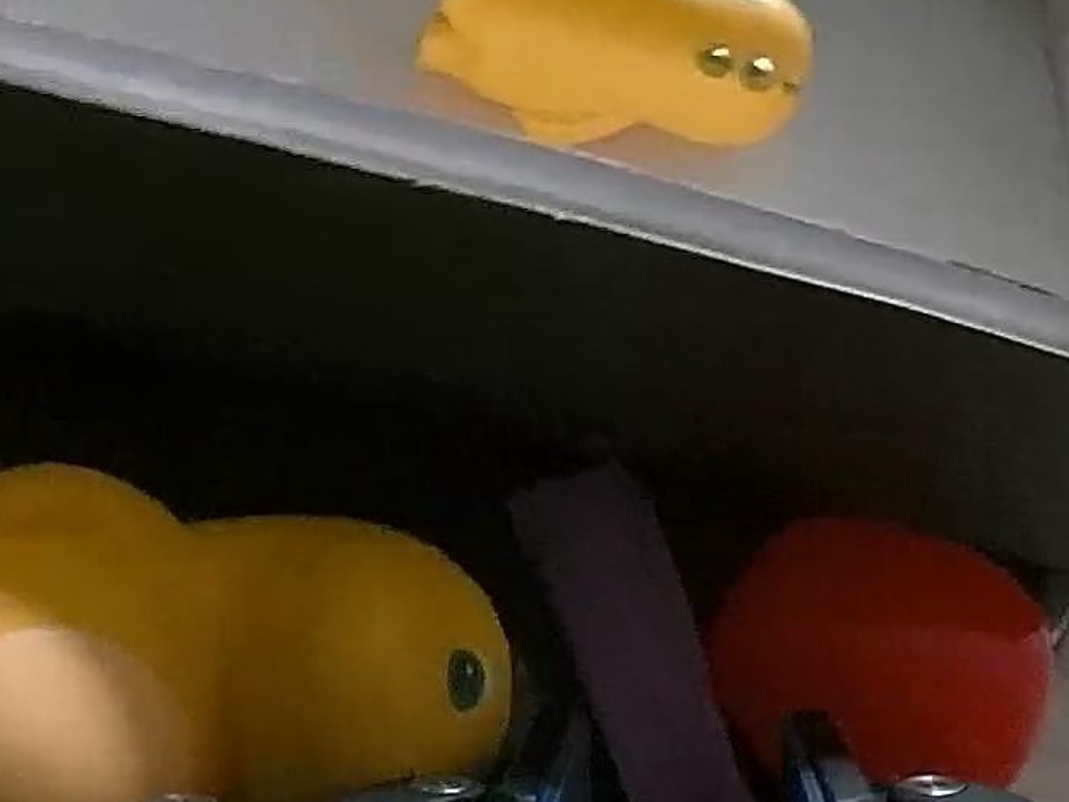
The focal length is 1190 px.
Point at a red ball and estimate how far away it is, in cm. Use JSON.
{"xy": [883, 651], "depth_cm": 17.6}
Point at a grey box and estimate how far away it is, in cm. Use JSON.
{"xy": [454, 271], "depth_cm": 14.1}
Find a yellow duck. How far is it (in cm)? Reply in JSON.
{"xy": [121, 667], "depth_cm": 11.3}
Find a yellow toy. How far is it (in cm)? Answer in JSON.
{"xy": [613, 38], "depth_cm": 19.2}
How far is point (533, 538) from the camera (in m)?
0.180
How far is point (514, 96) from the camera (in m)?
0.201
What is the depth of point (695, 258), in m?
0.136
